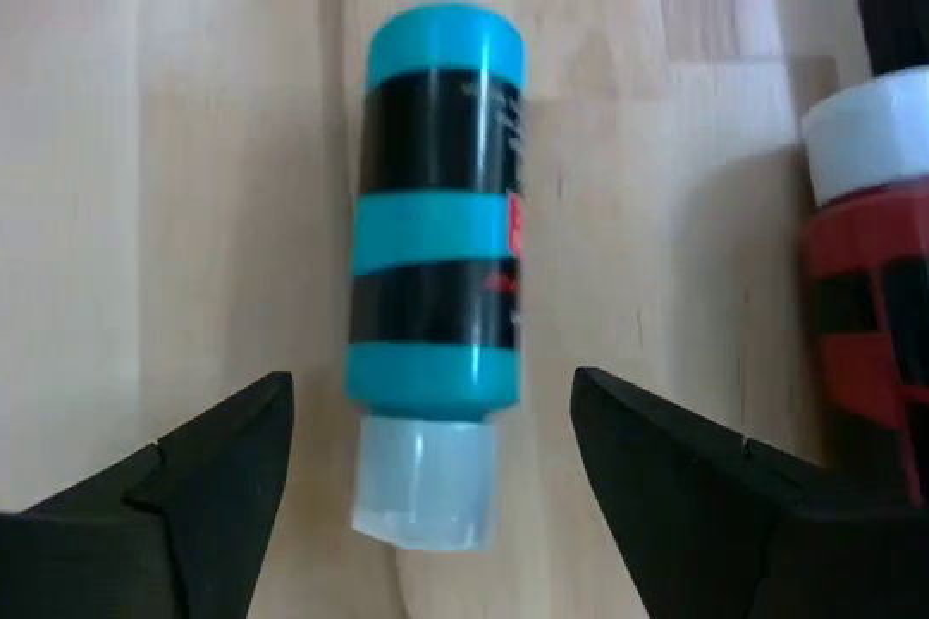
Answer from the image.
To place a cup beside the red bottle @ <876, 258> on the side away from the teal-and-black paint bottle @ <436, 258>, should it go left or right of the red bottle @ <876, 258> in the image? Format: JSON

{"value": "right"}

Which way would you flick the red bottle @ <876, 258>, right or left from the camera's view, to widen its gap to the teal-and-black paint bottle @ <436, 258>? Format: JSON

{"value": "right"}

